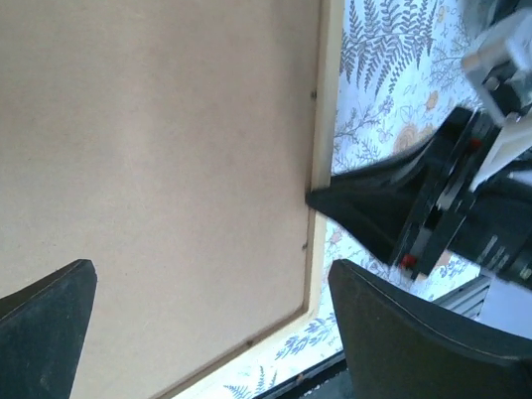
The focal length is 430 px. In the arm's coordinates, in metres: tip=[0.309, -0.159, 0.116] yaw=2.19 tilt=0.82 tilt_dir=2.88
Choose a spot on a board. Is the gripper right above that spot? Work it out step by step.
Board: at (59, 115)
Going straight down, the gripper lands at: (89, 186)
Offset right in the picture: about -0.011 m
Offset up in the picture: about 0.038 m
Picture right, in the arm's axes = (cos(yaw), sin(yaw)) = (cos(2.19), sin(2.19)) = (-0.580, 0.814)
Picture up, in the arm's axes = (-sin(yaw), cos(yaw)) = (-0.814, -0.580)
Move = offset right * picture right + offset up * picture up = -0.011 * (-0.580, 0.814) + 0.038 * (-0.814, -0.580) = (-0.025, -0.031) m
Goal = tip + move = (0.309, -0.159) + (-0.025, -0.031) = (0.284, -0.190) m
Length of the move = sqrt((-0.025)^2 + (-0.031)^2) = 0.040 m
Lined up (within 0.02 m)? 0.040 >= 0.02, so no
